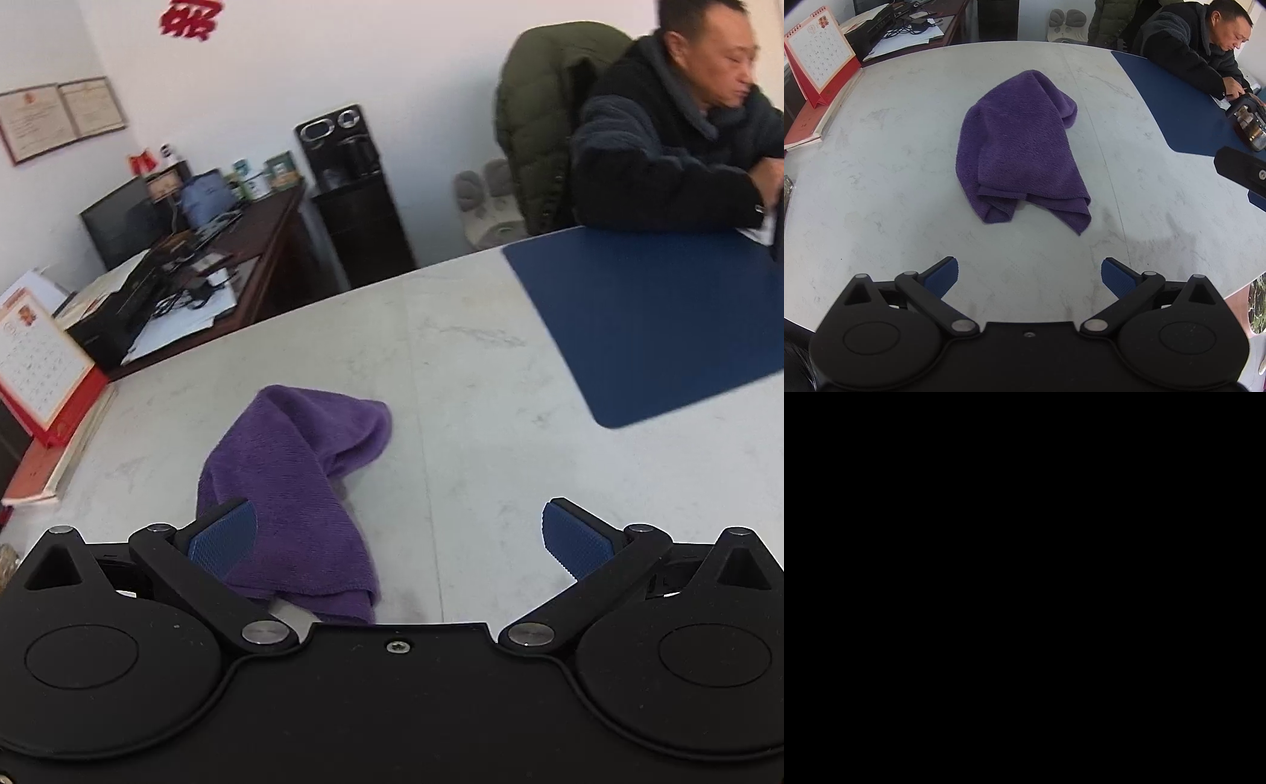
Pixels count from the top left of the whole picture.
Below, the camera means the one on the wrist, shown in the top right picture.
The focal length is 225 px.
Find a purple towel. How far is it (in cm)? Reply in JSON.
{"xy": [1022, 148], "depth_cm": 26.2}
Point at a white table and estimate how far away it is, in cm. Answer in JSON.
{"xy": [889, 145], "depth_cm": 31.7}
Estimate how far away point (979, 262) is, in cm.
25.5
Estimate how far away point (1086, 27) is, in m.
1.463
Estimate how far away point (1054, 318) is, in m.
0.234
